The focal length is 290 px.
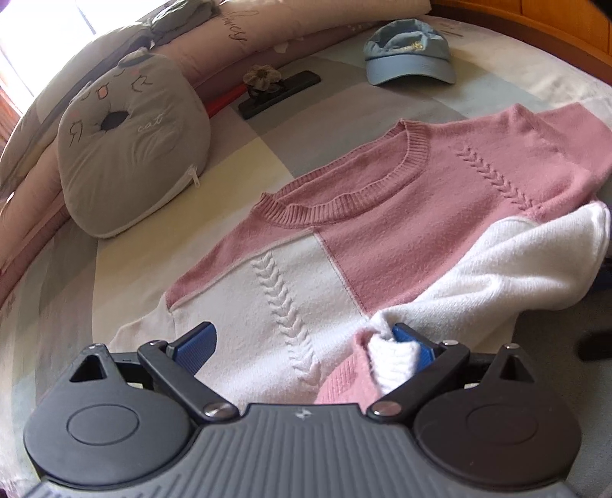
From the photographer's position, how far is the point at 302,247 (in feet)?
0.865

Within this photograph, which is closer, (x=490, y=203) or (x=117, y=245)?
(x=490, y=203)

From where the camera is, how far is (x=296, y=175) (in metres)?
0.323

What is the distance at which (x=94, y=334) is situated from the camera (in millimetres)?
304

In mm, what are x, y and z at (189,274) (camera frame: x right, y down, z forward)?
(-123, 17, 292)

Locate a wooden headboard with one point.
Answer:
(536, 23)

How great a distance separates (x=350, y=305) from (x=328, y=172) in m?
0.154

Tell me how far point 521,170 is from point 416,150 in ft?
0.395

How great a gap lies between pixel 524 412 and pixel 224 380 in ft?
0.709

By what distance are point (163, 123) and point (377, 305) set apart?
1.298 ft

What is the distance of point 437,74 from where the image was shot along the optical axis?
0.332 metres

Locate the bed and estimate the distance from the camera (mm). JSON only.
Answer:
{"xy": [244, 161], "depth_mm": 378}

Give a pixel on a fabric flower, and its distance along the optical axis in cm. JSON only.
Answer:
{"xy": [262, 78], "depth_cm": 43.3}

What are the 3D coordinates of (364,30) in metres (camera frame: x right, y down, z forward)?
(0.161, -0.600, 0.559)

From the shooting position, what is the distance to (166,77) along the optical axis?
369 millimetres

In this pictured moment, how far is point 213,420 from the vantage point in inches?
2.26

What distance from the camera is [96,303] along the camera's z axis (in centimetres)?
33.5

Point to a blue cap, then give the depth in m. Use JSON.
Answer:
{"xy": [409, 53], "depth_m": 0.357}

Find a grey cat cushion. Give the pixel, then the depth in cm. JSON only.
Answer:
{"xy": [129, 145], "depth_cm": 36.2}

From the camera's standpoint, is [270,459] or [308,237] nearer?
[270,459]

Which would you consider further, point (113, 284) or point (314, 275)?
point (113, 284)

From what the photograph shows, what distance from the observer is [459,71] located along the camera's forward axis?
14.14 inches
